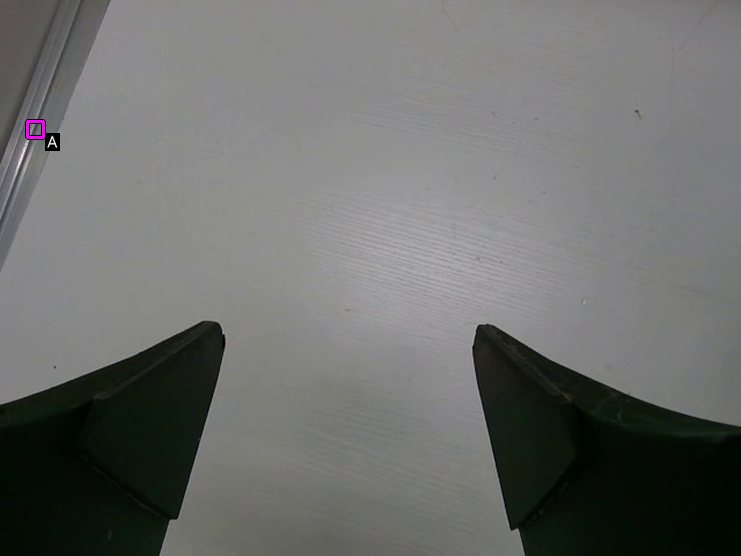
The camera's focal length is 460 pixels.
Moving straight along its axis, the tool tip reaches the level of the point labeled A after 29.2 centimetres.
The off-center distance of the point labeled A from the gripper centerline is 30.1 centimetres to the left.
